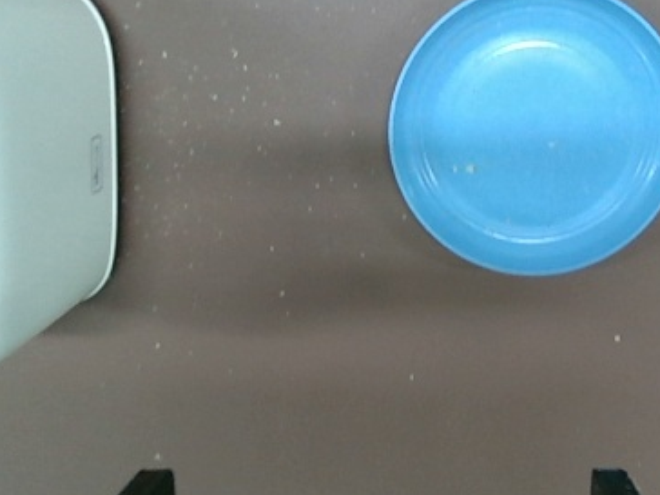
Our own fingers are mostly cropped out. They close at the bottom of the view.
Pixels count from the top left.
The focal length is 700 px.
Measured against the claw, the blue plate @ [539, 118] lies right.
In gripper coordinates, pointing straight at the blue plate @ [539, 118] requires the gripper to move up.
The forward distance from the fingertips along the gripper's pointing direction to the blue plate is 329 millimetres.
